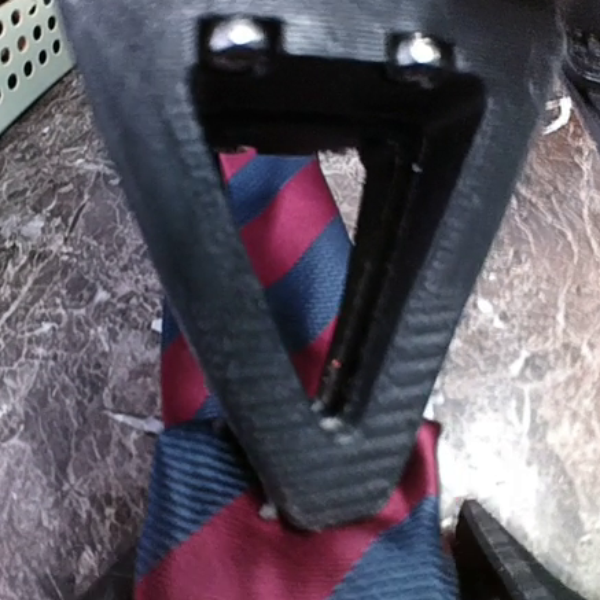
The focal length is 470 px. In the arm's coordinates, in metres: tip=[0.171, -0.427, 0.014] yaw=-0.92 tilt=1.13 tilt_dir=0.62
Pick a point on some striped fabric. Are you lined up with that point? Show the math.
Striped fabric: at (209, 551)
Going straight down, the gripper lands at: (323, 529)
Gap right in the picture: about -0.018 m
Gap up in the picture: about -0.012 m
Picture right, in the arm's axes = (cos(yaw), sin(yaw)) = (cos(-0.92), sin(-0.92)) = (0.606, -0.796)
Picture up, in the arm's axes = (-sin(yaw), cos(yaw)) = (0.796, 0.606)
Move = gap right * picture right + gap up * picture up = -0.018 * (0.606, -0.796) + (-0.012) * (0.796, 0.606) = (-0.020, 0.007) m
Target = tip + move = (0.171, -0.427) + (-0.020, 0.007) = (0.151, -0.420) m
Length of the move = sqrt((-0.020)^2 + 0.007^2) = 0.021 m
Lined up (within 0.02 m)? 0.021 >= 0.02, so no
